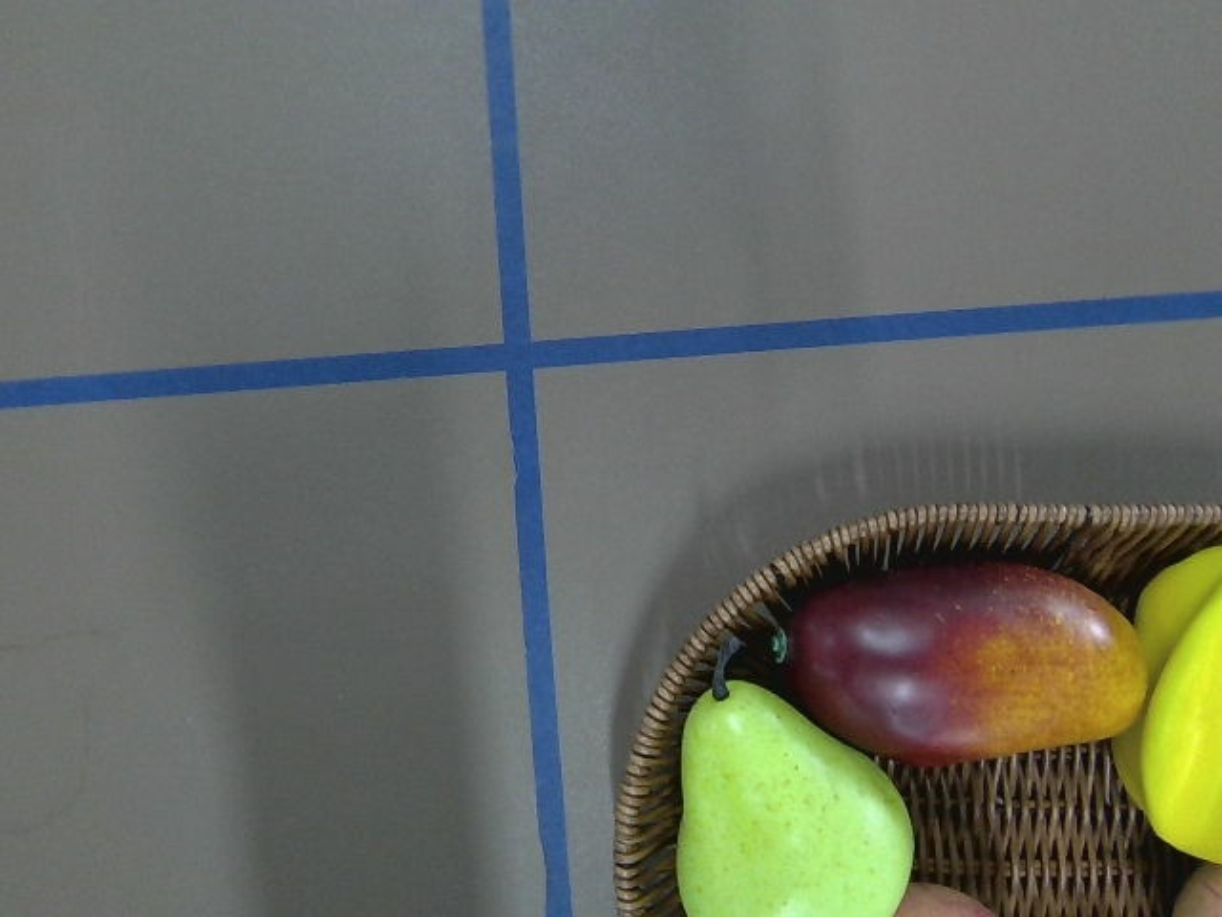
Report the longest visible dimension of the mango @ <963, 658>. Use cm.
10.9 centimetres
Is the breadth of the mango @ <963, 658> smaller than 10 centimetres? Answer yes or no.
yes
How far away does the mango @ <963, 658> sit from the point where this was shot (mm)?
268 millimetres
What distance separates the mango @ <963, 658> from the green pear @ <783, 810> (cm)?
7.1 centimetres
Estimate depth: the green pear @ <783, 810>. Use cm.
26.1 centimetres
